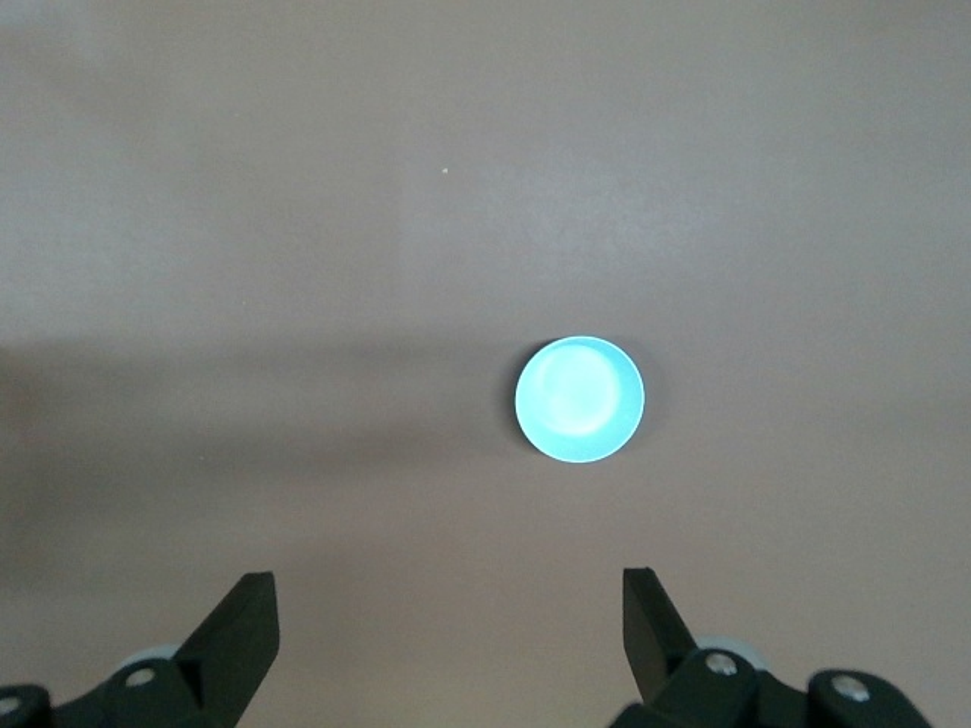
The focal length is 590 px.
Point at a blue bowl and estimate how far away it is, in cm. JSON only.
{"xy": [577, 398], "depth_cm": 57.9}
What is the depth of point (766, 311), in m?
0.574
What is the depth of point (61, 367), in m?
0.582
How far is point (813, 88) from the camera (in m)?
0.542
